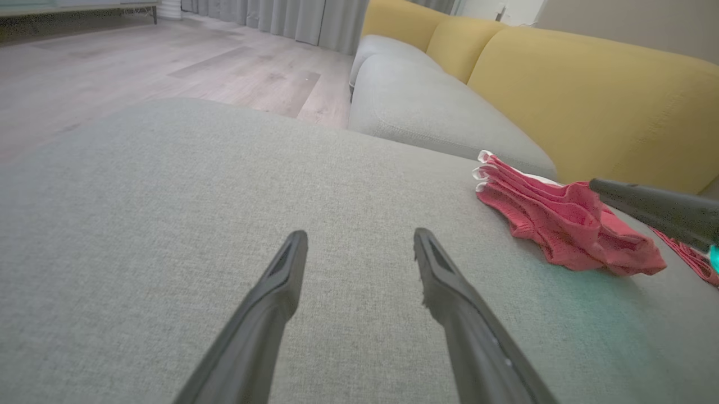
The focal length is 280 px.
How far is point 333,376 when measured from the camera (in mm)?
162

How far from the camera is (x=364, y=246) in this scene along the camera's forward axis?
23.9 centimetres

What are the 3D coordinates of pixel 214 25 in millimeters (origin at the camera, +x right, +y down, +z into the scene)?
(-1580, -2056, 2902)

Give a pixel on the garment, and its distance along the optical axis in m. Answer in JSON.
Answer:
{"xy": [561, 224], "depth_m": 0.270}

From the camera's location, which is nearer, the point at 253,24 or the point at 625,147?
the point at 625,147

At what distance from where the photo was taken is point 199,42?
2.149 metres

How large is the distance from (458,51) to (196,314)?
2.080 m

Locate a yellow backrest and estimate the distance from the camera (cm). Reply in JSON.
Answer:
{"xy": [590, 96], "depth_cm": 74.6}

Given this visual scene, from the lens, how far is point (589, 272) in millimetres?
286

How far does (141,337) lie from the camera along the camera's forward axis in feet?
0.499

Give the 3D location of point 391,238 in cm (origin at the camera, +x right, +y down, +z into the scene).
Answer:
(3.0, 2.3, 25.5)

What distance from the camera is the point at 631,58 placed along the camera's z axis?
0.672 m

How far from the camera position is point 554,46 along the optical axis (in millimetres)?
950

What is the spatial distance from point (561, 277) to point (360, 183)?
229mm

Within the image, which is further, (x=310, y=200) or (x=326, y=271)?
(x=310, y=200)

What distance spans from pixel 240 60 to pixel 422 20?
165.0 centimetres

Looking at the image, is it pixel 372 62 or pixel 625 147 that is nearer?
pixel 625 147

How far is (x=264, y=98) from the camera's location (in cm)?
152.1

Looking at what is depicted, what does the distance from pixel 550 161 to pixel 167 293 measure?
918 millimetres
